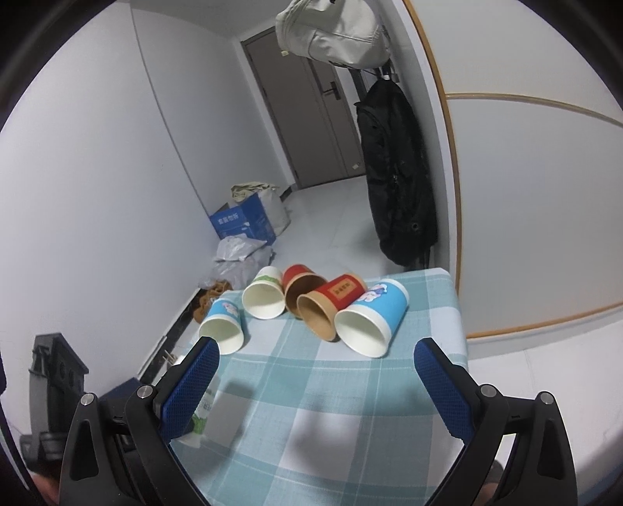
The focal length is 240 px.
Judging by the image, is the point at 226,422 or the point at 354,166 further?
the point at 354,166

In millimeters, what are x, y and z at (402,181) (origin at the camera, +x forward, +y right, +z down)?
(473, 183, -190)

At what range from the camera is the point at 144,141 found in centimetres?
96.8

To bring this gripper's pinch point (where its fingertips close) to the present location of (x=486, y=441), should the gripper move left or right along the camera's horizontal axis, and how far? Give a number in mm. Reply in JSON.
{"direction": "right", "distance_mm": 46}

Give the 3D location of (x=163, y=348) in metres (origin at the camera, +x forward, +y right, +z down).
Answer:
(1.021, -0.800, 0.411)

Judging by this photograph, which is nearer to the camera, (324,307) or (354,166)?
(324,307)

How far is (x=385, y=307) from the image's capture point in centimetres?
25.7

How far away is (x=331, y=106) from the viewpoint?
6.763ft

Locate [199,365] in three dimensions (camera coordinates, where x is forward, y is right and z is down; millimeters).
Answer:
(87, -49, 40)

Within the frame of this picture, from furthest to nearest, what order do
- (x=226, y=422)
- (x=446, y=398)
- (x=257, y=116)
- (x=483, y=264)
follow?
(x=257, y=116) → (x=483, y=264) → (x=226, y=422) → (x=446, y=398)

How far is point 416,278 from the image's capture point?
1.148 ft

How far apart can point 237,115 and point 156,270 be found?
5.364 ft

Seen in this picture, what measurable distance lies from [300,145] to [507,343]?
8.515 feet

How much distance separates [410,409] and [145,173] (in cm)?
148.2

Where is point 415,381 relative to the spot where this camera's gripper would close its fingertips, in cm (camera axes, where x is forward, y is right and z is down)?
(9.3, 10.4, 8.3)

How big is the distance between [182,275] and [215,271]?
0.706 feet

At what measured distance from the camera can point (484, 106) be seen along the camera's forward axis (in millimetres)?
228

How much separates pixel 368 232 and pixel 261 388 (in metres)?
1.254

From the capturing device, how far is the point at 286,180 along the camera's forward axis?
2651 mm

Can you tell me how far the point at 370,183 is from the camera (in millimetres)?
519

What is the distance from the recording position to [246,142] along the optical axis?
1.946 metres

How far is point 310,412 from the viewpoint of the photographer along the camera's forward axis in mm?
233

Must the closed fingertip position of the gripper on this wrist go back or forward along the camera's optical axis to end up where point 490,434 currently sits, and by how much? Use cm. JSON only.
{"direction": "back", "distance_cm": 8.7}

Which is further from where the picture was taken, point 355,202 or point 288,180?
point 288,180

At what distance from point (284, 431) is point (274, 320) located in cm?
19.4

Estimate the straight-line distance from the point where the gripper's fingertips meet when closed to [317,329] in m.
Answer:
0.209

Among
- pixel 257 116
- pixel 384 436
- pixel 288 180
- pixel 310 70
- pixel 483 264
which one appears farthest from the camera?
pixel 288 180
